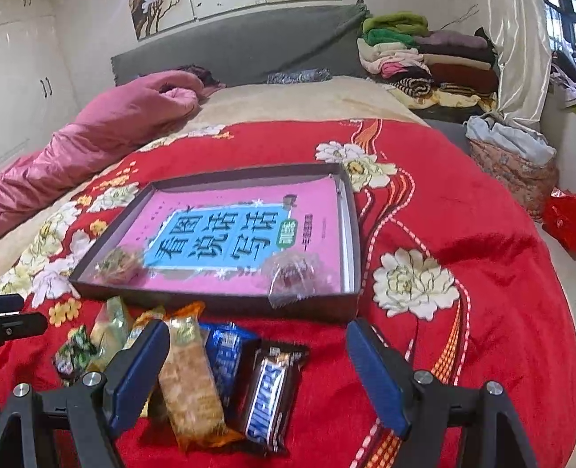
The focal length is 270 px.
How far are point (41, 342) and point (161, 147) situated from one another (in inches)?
21.43

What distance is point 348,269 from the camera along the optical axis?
232mm

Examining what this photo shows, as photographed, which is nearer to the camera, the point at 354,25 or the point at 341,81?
the point at 341,81

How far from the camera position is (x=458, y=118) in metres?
1.280

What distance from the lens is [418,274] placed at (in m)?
0.252

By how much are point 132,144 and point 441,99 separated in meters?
1.591

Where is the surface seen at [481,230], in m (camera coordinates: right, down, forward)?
(0.215, -0.007, 0.246)

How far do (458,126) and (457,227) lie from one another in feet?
4.625

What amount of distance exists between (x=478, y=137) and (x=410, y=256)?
1327 millimetres

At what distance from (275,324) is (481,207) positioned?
281 mm

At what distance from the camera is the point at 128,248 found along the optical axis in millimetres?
265

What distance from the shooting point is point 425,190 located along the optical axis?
1.045 ft

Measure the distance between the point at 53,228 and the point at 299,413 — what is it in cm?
48.8

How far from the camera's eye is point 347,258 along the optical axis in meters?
0.244

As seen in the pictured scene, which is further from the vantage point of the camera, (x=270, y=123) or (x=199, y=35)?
(x=199, y=35)

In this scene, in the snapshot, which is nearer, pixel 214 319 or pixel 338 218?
pixel 214 319

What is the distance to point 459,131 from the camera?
1251mm

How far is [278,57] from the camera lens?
68.68 inches

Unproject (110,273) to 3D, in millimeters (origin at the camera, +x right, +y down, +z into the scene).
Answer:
(-186, 40, 241)

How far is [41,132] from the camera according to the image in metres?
1.630

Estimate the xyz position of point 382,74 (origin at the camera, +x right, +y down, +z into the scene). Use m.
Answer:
(0.601, -0.980, 1.399)

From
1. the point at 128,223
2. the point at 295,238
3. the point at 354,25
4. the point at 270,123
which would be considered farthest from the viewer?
the point at 354,25

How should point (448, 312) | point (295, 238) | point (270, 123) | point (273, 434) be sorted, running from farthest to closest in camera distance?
point (270, 123) > point (295, 238) > point (448, 312) > point (273, 434)
